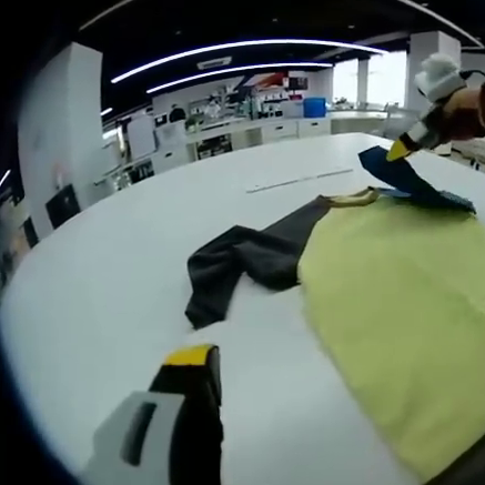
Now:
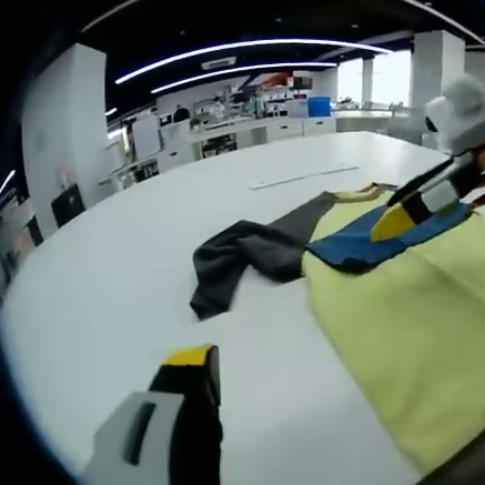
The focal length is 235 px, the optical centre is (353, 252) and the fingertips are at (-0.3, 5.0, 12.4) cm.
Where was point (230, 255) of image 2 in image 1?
[224, 262]
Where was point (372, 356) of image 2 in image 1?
[367, 364]
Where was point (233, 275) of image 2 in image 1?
[228, 283]
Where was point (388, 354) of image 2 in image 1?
[384, 362]
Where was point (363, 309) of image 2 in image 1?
[358, 316]
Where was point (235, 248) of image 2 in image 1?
[230, 254]
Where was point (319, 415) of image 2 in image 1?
[315, 423]
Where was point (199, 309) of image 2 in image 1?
[194, 318]
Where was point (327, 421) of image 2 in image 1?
[323, 428]
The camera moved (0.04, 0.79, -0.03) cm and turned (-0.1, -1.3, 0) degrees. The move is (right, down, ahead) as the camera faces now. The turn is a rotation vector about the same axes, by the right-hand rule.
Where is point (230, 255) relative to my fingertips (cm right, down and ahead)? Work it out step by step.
Match in image 1: (224, 262)
Lens distortion: too large to triangulate
Estimated depth ~ 26.4 cm
Right of the camera ~ -15.3 cm
Down from the camera ~ 0.5 cm
From the fingertips = (right, down, depth) - fingertips = (-15.3, 0.5, 26.4) - (-0.3, 5.0, 12.4) = (-15.0, -4.5, 14.0) cm
Is that point where the fingertips would close? no
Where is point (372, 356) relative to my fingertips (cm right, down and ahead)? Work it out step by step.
Match in image 1: (367, 364)
Lens distortion: small
With the camera's turn undone = (367, 364) rotated by (0.1, 1.3, 0) degrees = (372, 364)
Parallax in y = 364 - 356 = 8 px, too small to triangulate
Estimated depth ~ 19.1 cm
Right of the camera ~ 1.7 cm
Down from the camera ~ 9.2 cm
From the fingertips = (right, down, depth) - fingertips = (1.7, 9.2, 19.1) - (-0.3, 5.0, 12.4) = (2.0, 4.2, 6.7) cm
Is that point where the fingertips would close? no
